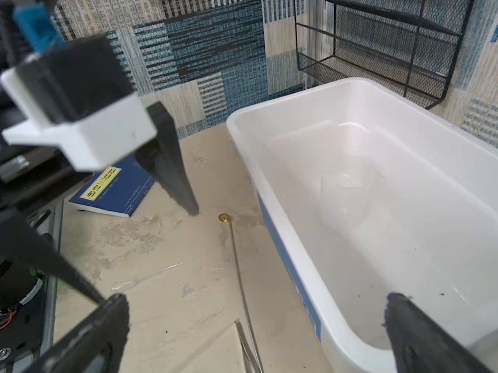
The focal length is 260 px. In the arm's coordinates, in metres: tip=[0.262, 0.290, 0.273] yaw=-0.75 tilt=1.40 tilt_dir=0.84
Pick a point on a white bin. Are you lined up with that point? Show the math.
White bin: pixel (398, 206)
Going straight down, the gripper lands: below the picture
Gap right in the picture ≈ 0.198 m
Gap up in the picture ≈ 0.235 m
Picture right, in the arm's axes = (cos(yaw), sin(yaw)) = (cos(-0.75), sin(-0.75)) = (0.732, -0.682)
Picture up, in the arm's axes = (-sin(yaw), cos(yaw)) = (0.682, 0.732)
Move = gap right · picture right + gap up · picture up = 0.198 · (0.732, -0.682) + 0.235 · (0.682, 0.732) = (0.305, 0.037) m
Target = tip + move = (0.262, 0.290) + (0.305, 0.037) = (0.567, 0.327) m
Distance to move = √(0.305² + 0.037²) = 0.307 m
Lined up (within 0.02 m)? 0.307 ≥ 0.02, so no
